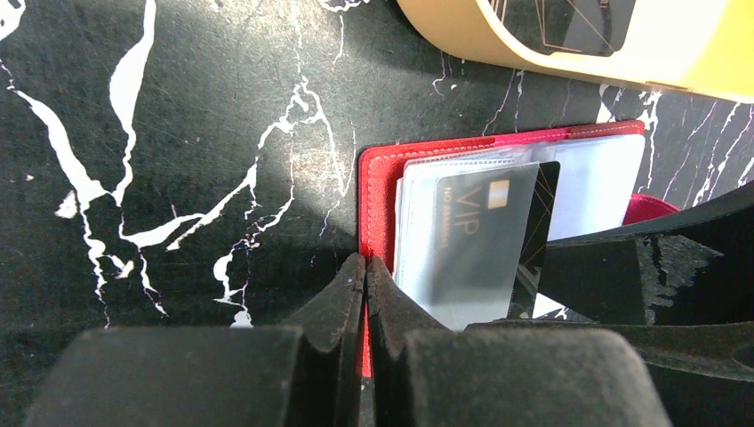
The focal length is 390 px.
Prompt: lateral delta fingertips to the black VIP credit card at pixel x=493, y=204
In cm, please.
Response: right by 5 centimetres

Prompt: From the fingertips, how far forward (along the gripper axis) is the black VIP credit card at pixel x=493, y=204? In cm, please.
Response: ~2 centimetres

